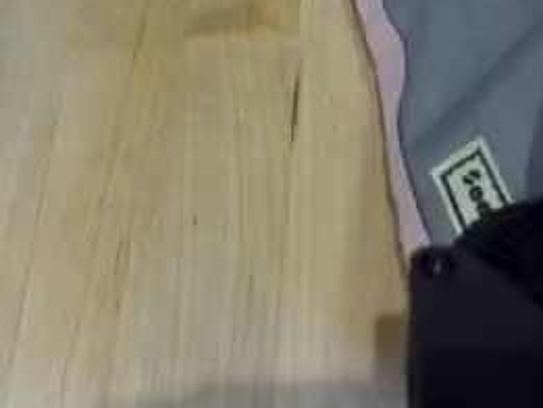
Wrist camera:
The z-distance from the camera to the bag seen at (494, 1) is 21.1 centimeters.
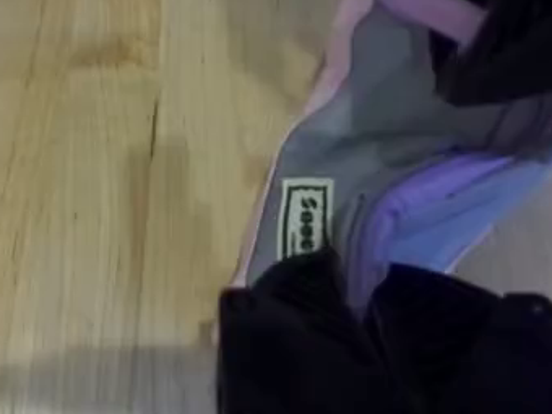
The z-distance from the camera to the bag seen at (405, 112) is 18.8 centimeters.
